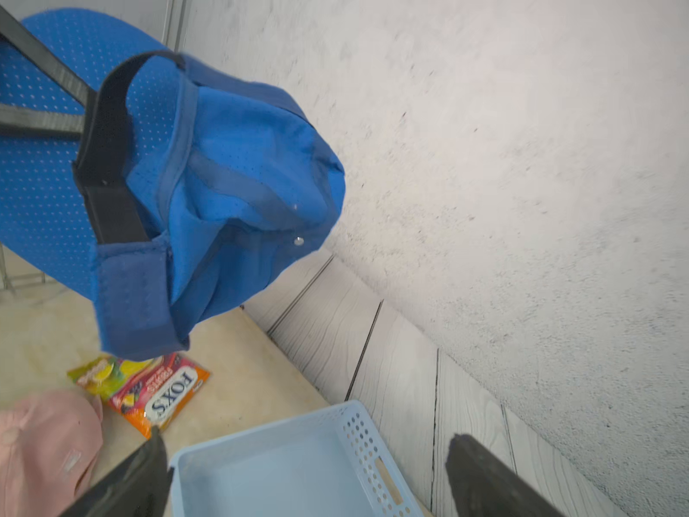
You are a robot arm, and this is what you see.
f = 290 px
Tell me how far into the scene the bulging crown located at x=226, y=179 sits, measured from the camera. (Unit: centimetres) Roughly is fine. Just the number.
15

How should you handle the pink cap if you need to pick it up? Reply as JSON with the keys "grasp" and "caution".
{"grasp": "pinch the brim or a fold of the fabric", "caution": "grip gently so the soft crown isn't crushed"}

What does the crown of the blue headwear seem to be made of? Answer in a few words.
Woven fabric

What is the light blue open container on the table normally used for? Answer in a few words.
Holding or storing small items

